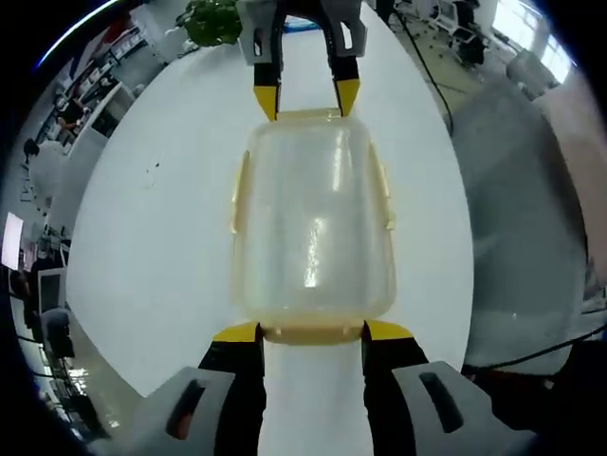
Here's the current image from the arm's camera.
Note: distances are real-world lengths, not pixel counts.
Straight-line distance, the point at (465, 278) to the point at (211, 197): 39.1 centimeters.
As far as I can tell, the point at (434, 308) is 20.3 centimeters from the camera.
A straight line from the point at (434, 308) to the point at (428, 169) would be 19.9 centimeters long.
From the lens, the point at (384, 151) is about 27.5 centimeters away.
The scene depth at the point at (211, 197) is 28.6 centimeters.
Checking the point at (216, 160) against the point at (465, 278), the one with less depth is the point at (465, 278).
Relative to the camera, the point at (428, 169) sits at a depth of 25.9 centimeters.
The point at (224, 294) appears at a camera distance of 23.9 centimeters.
